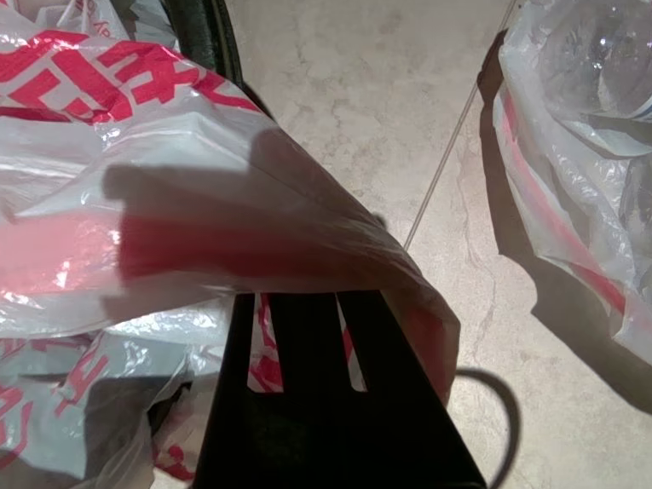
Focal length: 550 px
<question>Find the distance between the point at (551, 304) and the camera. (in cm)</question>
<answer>Around 38.5 centimetres</answer>
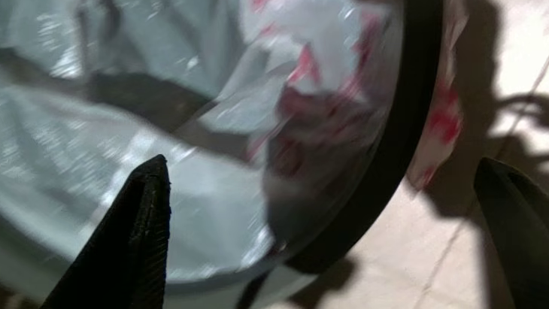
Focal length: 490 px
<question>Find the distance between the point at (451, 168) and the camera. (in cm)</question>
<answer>Around 43.6 centimetres</answer>
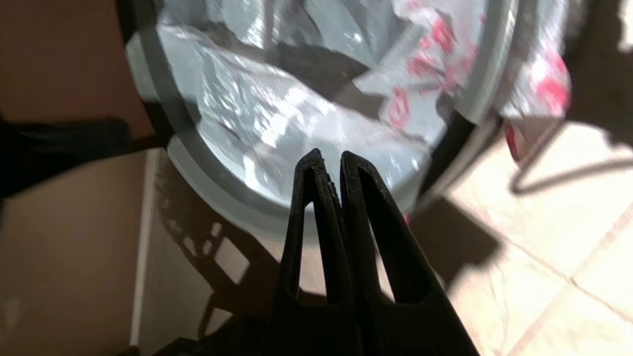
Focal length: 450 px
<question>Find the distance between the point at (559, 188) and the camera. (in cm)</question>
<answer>Around 42.0 centimetres</answer>
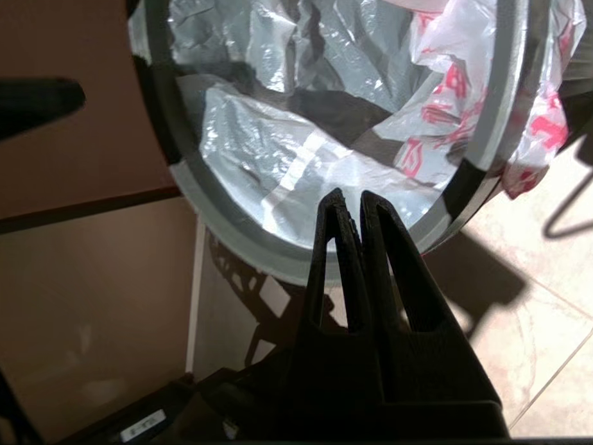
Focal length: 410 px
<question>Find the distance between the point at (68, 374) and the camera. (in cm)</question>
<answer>Around 98.3 centimetres</answer>
